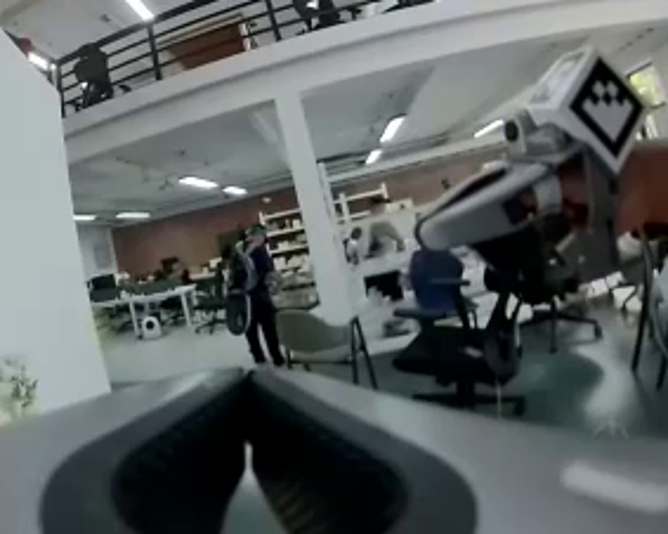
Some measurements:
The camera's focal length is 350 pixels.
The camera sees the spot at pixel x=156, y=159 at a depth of 3975 mm.
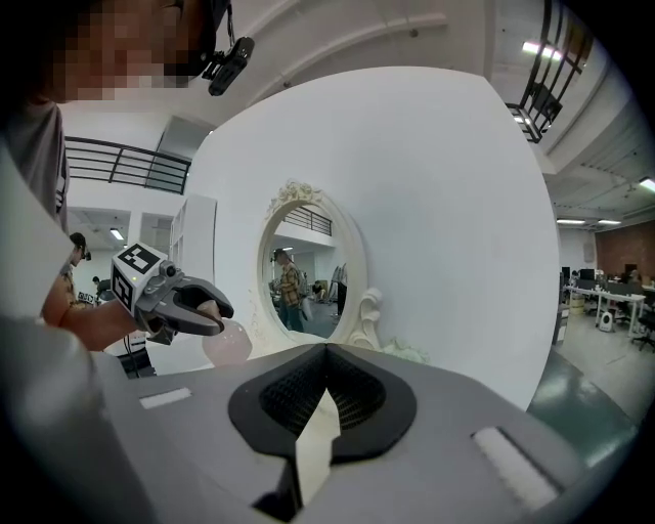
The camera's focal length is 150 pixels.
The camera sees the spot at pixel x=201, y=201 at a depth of 1045 mm.
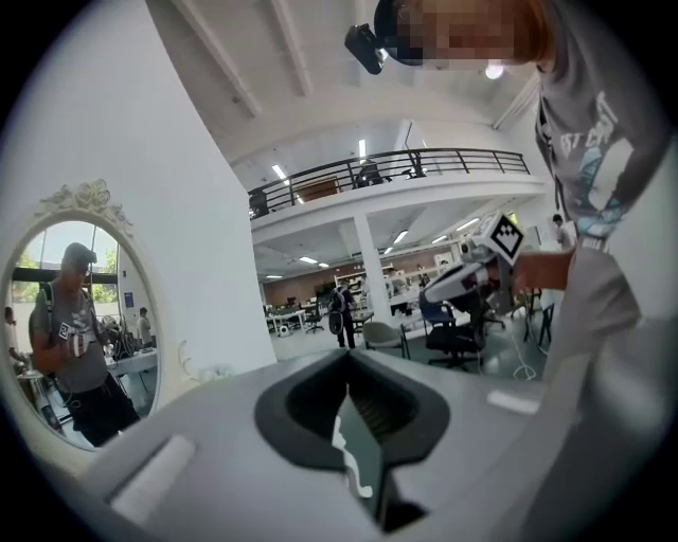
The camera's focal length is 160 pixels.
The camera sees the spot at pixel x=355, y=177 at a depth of 2998 mm.
